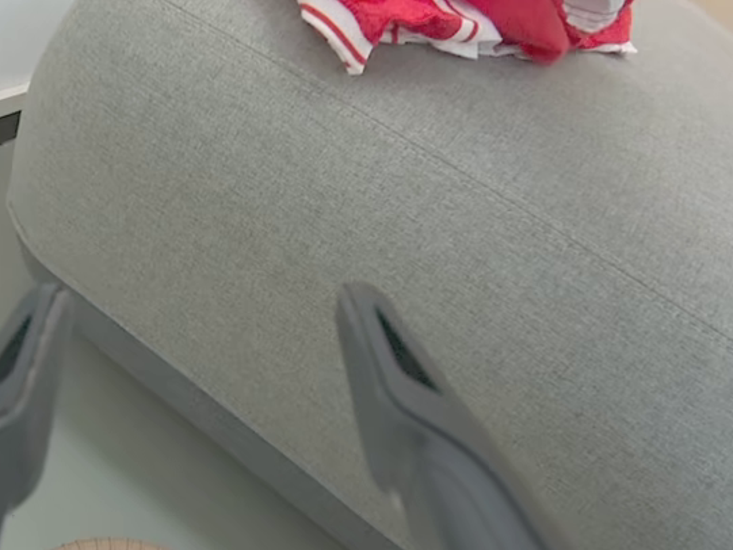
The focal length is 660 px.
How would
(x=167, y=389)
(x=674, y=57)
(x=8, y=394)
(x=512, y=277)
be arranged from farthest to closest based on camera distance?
(x=674, y=57), (x=167, y=389), (x=512, y=277), (x=8, y=394)

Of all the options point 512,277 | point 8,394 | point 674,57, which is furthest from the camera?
point 674,57

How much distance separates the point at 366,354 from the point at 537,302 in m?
0.286

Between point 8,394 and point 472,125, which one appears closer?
point 8,394

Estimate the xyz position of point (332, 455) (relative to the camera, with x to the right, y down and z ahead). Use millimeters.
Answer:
(-22, 116, 434)

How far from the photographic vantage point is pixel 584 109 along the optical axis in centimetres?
43.0

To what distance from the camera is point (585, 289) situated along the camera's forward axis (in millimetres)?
367

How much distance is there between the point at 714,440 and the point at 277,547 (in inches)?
12.20

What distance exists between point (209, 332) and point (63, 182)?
145 mm

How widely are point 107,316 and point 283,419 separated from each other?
0.148 m

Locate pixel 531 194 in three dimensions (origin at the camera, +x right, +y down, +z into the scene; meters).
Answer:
(0.083, -0.042, 0.375)

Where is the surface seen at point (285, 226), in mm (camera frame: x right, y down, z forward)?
(-45, -27, 379)

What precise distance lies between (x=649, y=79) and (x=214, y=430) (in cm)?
38.8

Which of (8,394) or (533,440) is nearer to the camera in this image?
(8,394)

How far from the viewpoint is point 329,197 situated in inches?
14.62

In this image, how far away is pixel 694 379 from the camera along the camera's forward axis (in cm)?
36.5

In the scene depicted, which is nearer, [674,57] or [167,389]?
[167,389]

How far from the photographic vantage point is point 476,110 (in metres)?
0.393

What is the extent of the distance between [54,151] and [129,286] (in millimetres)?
107

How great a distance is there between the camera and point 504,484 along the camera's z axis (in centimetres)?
7.6

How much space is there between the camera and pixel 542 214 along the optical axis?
14.66 inches

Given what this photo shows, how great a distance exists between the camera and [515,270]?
1.204 feet

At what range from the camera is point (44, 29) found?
2.162 ft
